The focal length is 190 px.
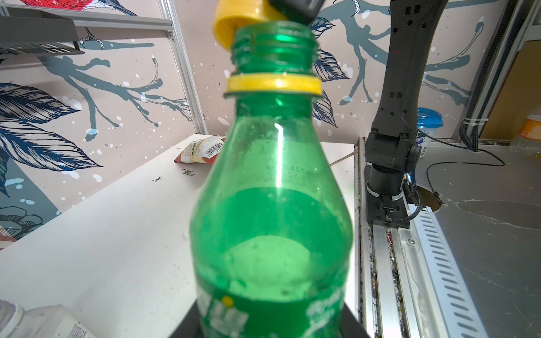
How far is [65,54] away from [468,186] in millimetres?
921

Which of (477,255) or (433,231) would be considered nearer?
(477,255)

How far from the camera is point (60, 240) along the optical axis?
421mm

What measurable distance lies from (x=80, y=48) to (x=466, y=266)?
983 millimetres

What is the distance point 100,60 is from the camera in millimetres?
582

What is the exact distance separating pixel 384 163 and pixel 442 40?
42.5 centimetres

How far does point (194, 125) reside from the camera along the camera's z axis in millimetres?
947

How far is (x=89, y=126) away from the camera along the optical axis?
572 millimetres

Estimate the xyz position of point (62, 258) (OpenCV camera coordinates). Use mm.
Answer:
(-412, 175, 378)

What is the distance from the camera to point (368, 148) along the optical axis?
0.37 meters

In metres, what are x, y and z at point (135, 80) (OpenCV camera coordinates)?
(-0.476, -0.283, 0.678)

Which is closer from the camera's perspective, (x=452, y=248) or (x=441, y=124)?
(x=452, y=248)

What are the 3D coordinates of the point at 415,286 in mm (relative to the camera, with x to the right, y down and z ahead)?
(212, 165, 276)

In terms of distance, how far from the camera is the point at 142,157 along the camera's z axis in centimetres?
72.0

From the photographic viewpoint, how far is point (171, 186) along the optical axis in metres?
0.55

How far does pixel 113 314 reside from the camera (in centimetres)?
28.3

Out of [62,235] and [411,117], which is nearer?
[411,117]

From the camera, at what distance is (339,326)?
6.0 cm

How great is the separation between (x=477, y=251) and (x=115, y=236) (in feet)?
2.22

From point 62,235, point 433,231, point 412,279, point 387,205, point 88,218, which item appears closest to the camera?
point 412,279

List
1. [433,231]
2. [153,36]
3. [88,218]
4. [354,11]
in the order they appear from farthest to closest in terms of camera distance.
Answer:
1. [153,36]
2. [354,11]
3. [88,218]
4. [433,231]

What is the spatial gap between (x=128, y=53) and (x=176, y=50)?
195 millimetres
